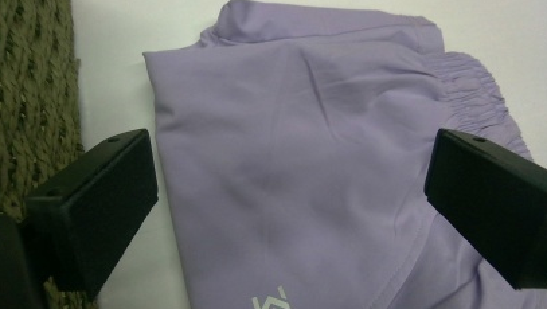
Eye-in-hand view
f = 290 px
1. Tell me how far into the scene the purple cloth at (x=288, y=113) sits, measured from the camera. (in cm) A rough figure will do. Tell me briefly.
That's 17 cm.
2. Could you figure out which of point (x=36, y=172) and point (x=215, y=155) is farther away? Tell me briefly.
Point (x=215, y=155) is the farther one.
3. distance point (x=215, y=155) and the basket at (x=27, y=93)
(in cm) A rough figure will do. Tell me briefly.
Looks like 9 cm.
